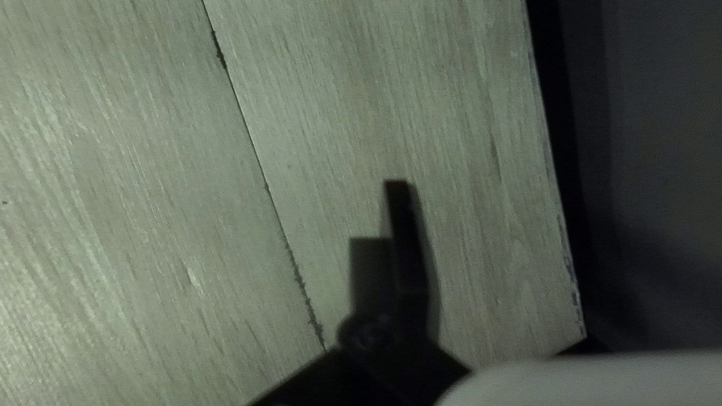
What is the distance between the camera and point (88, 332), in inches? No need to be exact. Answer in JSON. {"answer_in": 13}
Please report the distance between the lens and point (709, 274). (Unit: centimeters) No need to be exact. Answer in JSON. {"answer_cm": 40}
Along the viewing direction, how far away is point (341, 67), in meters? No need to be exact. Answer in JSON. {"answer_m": 0.34}
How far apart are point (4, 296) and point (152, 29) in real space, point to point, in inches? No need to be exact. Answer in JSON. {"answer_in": 6}
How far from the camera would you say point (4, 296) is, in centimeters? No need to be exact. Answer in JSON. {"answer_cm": 32}
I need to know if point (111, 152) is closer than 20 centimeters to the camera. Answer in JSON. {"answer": false}
